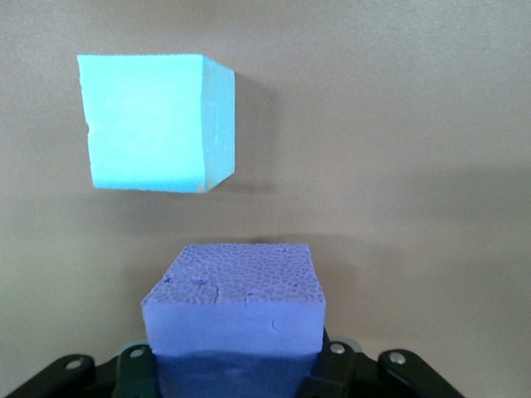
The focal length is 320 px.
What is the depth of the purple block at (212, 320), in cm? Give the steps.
Physical size ≈ 6.1 cm
Endpoints: (144, 320), (323, 320)
Size in the image = 323 - 144 = 179 px
Distance from the camera = focal length · physical size / size in the image = 320 · 6.1 / 179 = 10.9 cm
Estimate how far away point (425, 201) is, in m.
0.194
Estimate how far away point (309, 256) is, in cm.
14.6
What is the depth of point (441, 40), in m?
0.170
